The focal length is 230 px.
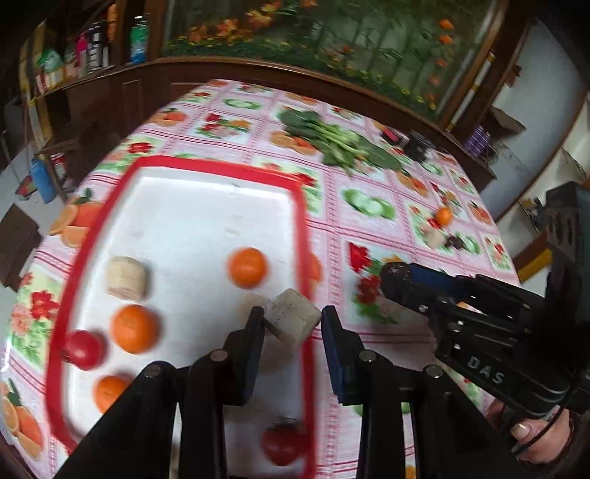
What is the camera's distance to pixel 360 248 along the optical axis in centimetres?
25.0

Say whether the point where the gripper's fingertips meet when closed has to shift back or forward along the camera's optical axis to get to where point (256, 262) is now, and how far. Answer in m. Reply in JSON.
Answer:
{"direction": "forward", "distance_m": 0.046}

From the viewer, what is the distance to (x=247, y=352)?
8.0 centimetres

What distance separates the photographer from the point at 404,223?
301mm

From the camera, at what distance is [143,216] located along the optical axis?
0.637ft

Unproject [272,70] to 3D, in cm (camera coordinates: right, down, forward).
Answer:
(-9.7, -91.5, 85.7)

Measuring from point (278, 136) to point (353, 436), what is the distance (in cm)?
41.3

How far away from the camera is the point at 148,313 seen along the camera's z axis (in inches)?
5.26

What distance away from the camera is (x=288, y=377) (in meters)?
0.156

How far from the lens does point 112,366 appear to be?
0.116m

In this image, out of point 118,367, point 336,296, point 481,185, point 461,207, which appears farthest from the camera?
point 481,185

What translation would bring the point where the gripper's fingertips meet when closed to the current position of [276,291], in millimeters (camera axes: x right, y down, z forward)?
(-13, -2, 63)

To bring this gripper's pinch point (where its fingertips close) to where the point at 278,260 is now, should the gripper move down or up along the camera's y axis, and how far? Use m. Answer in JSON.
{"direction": "up", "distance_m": 0.028}

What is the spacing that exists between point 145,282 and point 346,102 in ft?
4.147

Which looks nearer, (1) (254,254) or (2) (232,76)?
(1) (254,254)

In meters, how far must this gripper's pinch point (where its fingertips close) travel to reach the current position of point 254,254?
0.067

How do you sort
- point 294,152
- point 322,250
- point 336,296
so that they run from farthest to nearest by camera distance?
point 294,152, point 322,250, point 336,296

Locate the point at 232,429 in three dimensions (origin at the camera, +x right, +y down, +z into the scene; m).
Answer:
(-0.043, 0.125, 0.121)

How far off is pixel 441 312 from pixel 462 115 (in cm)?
174.9

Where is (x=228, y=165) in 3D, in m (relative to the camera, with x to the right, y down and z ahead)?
(-0.069, -0.095, 0.226)

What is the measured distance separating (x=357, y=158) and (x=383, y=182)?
2.75 inches

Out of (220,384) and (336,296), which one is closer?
(220,384)

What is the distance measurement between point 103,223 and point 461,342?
0.280m

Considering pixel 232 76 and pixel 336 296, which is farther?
pixel 232 76

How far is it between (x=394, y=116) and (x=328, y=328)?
4.529 feet

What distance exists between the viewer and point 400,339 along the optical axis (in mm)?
199

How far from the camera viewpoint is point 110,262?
13.3 centimetres
